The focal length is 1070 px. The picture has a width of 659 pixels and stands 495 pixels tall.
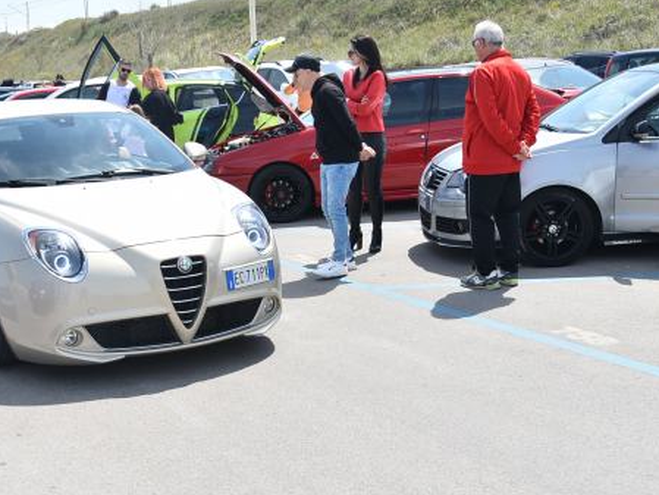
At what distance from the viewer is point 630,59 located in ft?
80.0

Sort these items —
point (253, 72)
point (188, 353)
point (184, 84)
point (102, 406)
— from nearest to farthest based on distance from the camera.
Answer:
point (102, 406) → point (188, 353) → point (253, 72) → point (184, 84)

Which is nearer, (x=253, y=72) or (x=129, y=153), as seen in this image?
(x=129, y=153)

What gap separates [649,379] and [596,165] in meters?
3.23

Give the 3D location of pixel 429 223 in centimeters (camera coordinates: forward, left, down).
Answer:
(939, -86, -20)

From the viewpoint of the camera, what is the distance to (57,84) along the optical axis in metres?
24.6

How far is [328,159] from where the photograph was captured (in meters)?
8.70

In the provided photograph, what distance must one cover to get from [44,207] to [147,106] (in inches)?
256

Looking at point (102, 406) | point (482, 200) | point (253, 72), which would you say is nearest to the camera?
point (102, 406)

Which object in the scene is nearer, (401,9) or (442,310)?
(442,310)

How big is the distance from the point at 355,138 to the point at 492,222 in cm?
132

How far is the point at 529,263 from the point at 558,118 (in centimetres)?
146

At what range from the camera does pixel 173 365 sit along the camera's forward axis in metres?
6.28

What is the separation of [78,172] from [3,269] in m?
1.12

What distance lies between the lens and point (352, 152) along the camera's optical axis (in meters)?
8.65

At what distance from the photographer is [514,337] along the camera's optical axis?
22.4 feet

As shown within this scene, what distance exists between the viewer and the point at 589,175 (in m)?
8.80

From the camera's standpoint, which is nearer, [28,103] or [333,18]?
[28,103]

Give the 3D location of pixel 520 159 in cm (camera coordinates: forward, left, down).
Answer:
(791, -137, -64)

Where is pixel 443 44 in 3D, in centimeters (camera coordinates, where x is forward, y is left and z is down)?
(4660, -486, -868)

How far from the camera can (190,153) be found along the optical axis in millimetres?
7667

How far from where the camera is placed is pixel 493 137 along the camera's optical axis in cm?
785

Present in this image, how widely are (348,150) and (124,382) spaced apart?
132 inches
